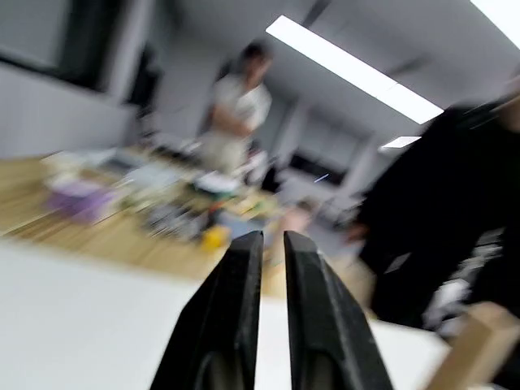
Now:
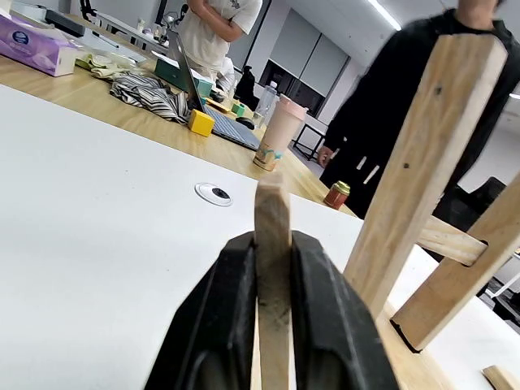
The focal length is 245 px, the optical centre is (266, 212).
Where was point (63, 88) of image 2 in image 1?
[101, 233]
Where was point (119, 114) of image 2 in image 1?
[142, 248]
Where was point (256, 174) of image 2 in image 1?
hidden
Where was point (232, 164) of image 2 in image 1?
hidden
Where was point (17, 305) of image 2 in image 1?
out of view
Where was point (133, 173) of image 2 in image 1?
[135, 322]
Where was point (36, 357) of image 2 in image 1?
out of view
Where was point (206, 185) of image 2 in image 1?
hidden
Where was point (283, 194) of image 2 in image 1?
moved
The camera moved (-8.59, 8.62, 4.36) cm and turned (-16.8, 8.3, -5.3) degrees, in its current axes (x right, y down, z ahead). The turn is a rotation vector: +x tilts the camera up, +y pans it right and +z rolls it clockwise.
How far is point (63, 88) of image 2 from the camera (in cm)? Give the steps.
Match in image 1: (101, 233)
Lens distortion: small
Without the rotation = (101, 233) rotated by (16.8, -8.3, 5.3) degrees = (39, 139)
Disparity in y = 139 - 88 = 51 px
Pixels from centre = 139 - 212 = -73 px
Depth = (focal length * move down - pixels from centre * move ahead) / disparity = (245 * 8.62 - (-73) * 4.36) / 51 = (2111.9 - (-318.28)) / 51 = 2430.18 / 51 = 47.7 cm
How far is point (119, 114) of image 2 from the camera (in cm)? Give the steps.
Match in image 1: (142, 248)
Lens distortion: small
Without the rotation = (142, 248) rotated by (16.8, -8.3, 5.3) degrees = (93, 161)
Disparity in y = 161 - 114 = 47 px
Pixels from centre = 161 - 212 = -51 px
Depth = (focal length * move down - pixels from centre * move ahead) / disparity = (245 * 8.62 - (-51) * 4.36) / 47 = (2111.9 - (-222.36)) / 47 = 2334.26 / 47 = 49.7 cm
